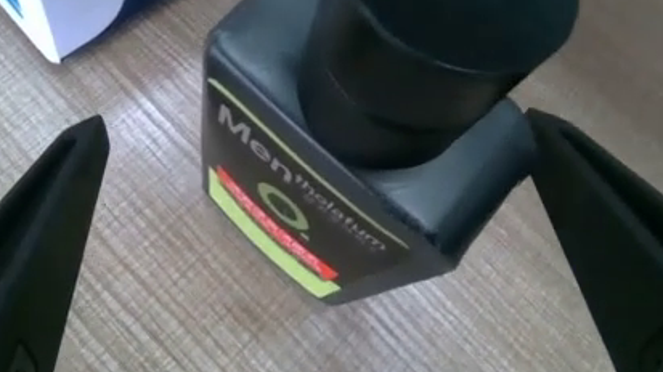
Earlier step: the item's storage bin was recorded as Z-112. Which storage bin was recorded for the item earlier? The storage bin recorded for the item was Z-112.
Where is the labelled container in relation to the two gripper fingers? The labelled container is between the two gripper fingers.
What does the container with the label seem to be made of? It seems to be made of plastic.
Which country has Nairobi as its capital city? Nairobi is the capital city of Kenya.
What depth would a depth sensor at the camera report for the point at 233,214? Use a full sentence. From the lens, the point at 233,214 is about 0.171m away.
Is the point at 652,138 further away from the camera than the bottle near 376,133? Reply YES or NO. YES
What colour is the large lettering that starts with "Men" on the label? The large lettering is white.
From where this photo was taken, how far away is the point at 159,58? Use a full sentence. From where the picture was taken, the point at 159,58 is about 0.195m away.
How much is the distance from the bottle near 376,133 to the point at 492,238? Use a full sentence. distance from the bottle near 376,133 to the point at 492,238 is roughly 0.137m
